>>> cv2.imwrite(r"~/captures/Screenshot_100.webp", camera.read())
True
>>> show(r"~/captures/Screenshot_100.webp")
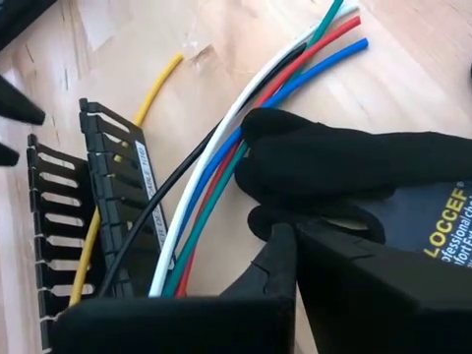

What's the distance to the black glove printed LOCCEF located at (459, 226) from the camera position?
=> I'd estimate 12.1 centimetres.
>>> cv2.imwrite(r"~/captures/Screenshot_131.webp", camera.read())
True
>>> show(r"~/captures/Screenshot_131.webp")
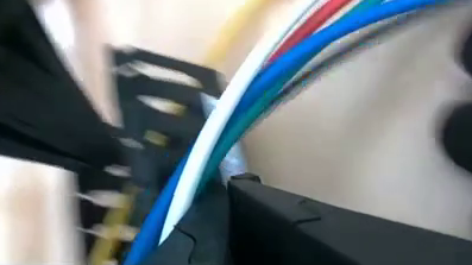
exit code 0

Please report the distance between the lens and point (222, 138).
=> Roughly 10.5 centimetres from the viewpoint.
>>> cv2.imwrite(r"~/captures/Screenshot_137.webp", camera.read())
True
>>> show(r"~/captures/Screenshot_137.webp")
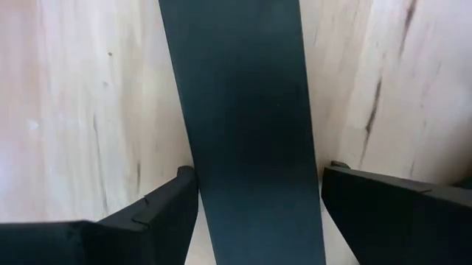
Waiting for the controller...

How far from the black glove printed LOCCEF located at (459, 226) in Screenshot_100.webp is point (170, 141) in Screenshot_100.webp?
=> About 16.8 centimetres apart.
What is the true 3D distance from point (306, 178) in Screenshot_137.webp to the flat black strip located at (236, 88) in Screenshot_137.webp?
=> Best guess: 4.7 centimetres.
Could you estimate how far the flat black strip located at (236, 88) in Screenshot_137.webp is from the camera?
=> Maybe 9.1 centimetres.
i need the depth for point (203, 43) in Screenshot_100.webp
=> 22.5 centimetres.
